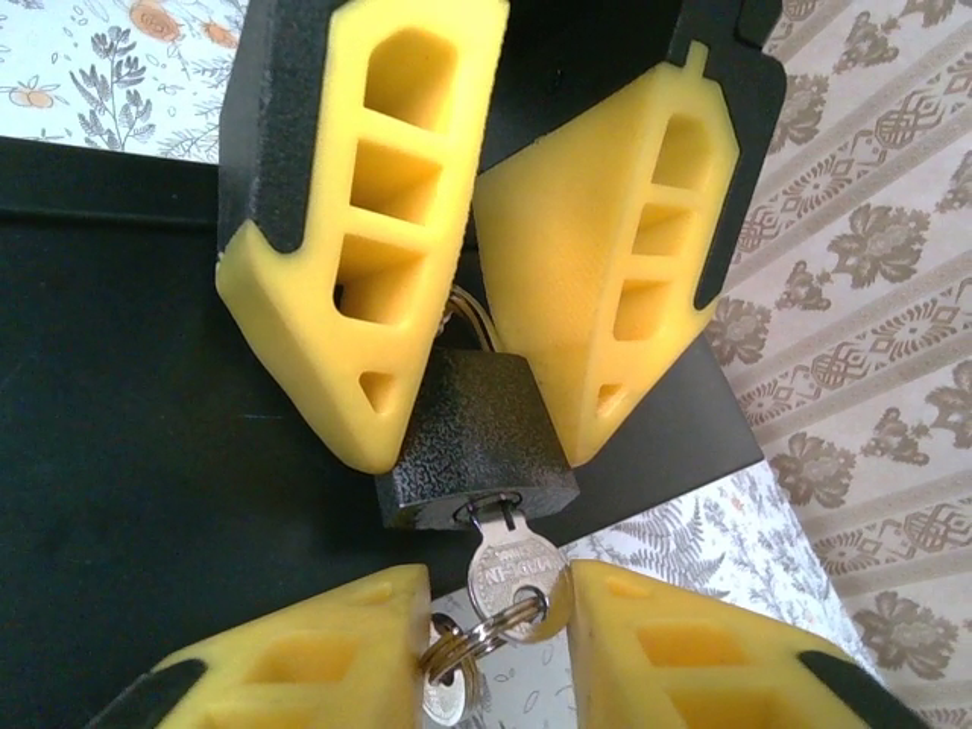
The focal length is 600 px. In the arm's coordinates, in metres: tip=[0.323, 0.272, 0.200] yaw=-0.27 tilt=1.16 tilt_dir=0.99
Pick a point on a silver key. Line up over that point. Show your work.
Silver key: at (514, 573)
Where the gripper would land: (498, 589)
Gap right in the picture: about -0.004 m
Gap up in the picture: about -0.001 m
Picture right, in the arm's axes = (cos(yaw), sin(yaw)) = (cos(-0.27), sin(-0.27)) = (0.964, -0.267)
Picture up, in the arm's axes = (-sin(yaw), cos(yaw)) = (0.267, 0.964)
Move = gap right * picture right + gap up * picture up = -0.004 * (0.964, -0.267) + (-0.001) * (0.267, 0.964) = (-0.004, 0.000) m
Target = tip + move = (0.323, 0.272) + (-0.004, 0.000) = (0.319, 0.272) m
Distance to move = sqrt((-0.004)^2 + 0.000^2) = 0.004 m
Lined up already (within 0.02 m)? 0.004 < 0.02, so yes
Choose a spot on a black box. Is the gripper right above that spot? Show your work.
Black box: at (122, 378)
Where the gripper would land: (498, 589)
Gap right in the picture: about -0.060 m
Gap up in the picture: about 0.026 m
Picture right, in the arm's axes = (cos(yaw), sin(yaw)) = (cos(-0.27), sin(-0.27)) = (0.964, -0.267)
Picture up, in the arm's axes = (-sin(yaw), cos(yaw)) = (0.267, 0.964)
Move = gap right * picture right + gap up * picture up = -0.060 * (0.964, -0.267) + 0.026 * (0.267, 0.964) = (-0.051, 0.041) m
Target = tip + move = (0.323, 0.272) + (-0.051, 0.041) = (0.272, 0.313) m
Distance to move = sqrt((-0.051)^2 + 0.041^2) = 0.065 m
Lined up (within 0.02 m)? 0.065 >= 0.02, so no
